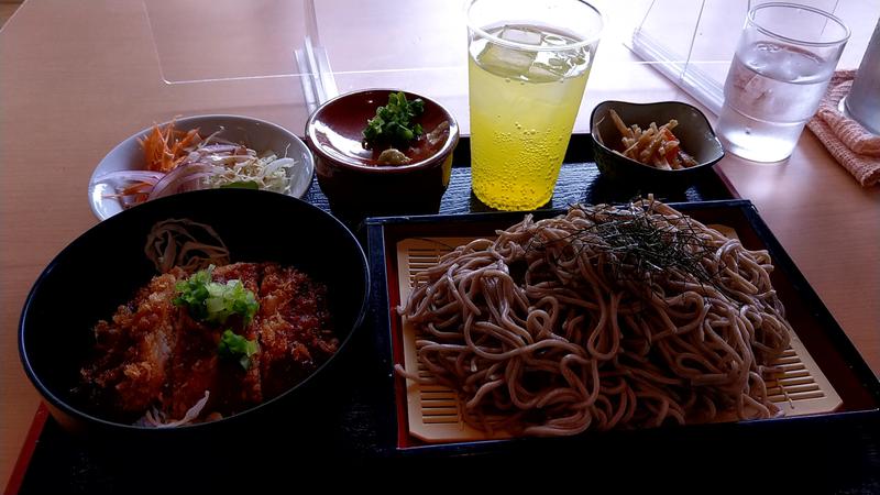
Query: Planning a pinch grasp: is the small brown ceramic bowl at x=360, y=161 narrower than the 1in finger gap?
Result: No
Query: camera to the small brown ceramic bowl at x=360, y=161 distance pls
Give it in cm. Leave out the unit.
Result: 47.6
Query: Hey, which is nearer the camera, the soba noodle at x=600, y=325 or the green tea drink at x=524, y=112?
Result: soba noodle
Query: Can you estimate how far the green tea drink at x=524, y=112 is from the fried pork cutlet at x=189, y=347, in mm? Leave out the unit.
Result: 213
